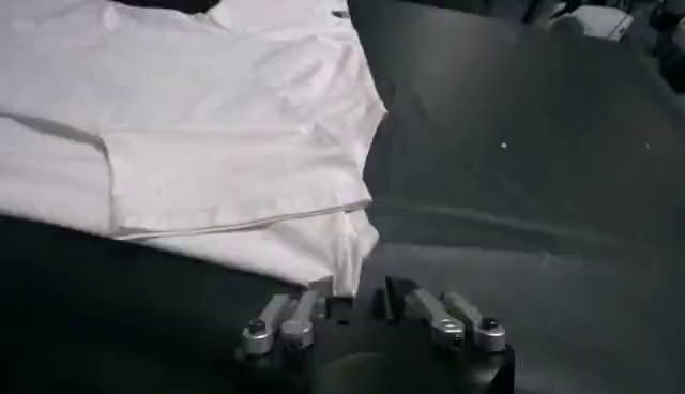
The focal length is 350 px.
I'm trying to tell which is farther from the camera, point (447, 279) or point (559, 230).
Point (559, 230).
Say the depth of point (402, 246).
0.245 meters.
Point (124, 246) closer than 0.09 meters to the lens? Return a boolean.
False
